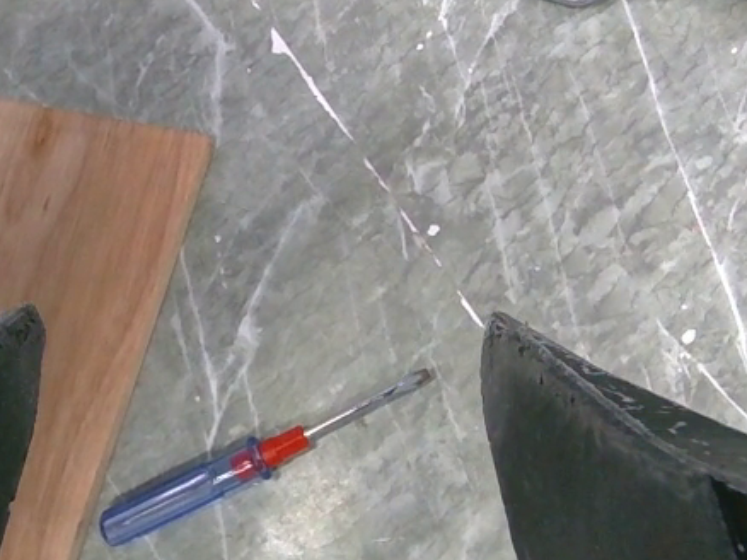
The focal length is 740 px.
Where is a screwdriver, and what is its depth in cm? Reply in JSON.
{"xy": [169, 497], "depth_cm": 38.6}
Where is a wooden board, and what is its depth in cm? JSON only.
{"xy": [34, 197], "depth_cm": 46.9}
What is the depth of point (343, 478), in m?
0.389
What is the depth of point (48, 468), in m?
0.410
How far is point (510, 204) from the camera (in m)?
0.418
